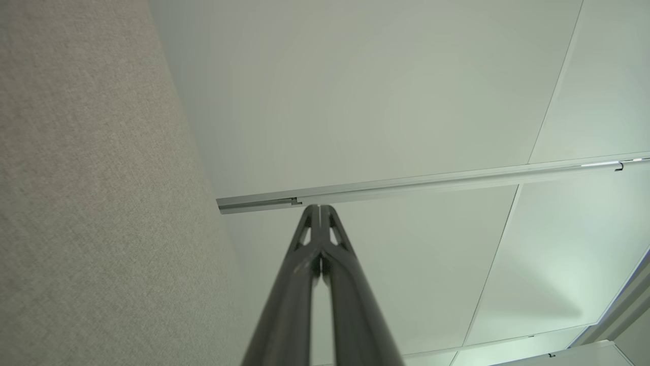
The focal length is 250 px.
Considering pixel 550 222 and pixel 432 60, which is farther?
pixel 550 222

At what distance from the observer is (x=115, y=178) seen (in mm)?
184

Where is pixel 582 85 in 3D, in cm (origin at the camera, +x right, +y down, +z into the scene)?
(56.2, -20.1, 51.7)

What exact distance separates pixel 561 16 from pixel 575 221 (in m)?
0.59

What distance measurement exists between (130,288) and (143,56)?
20.8cm

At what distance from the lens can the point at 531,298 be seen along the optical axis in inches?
34.87

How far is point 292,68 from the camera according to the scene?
19.22 inches

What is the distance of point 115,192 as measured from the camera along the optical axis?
18.3 centimetres

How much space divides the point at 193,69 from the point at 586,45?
79.5 centimetres

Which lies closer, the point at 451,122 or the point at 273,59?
the point at 273,59

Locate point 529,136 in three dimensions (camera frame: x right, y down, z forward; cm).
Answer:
(48.4, -9.6, 57.8)

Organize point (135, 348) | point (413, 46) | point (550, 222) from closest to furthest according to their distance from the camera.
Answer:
point (135, 348) → point (413, 46) → point (550, 222)

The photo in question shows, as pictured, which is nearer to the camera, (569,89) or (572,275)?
(569,89)

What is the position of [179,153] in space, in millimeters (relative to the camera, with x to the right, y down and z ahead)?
(-164, -26, 281)

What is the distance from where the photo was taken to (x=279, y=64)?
48.6 cm

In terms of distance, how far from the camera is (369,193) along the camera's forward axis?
2.132 ft

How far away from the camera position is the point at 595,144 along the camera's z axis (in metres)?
0.59

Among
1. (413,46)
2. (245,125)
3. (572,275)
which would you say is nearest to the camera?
(413,46)

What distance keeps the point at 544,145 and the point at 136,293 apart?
2.645 ft

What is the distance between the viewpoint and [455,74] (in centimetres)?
50.5

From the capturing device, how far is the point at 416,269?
0.79 meters

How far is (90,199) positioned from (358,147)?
0.48 metres

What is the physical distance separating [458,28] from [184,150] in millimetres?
517
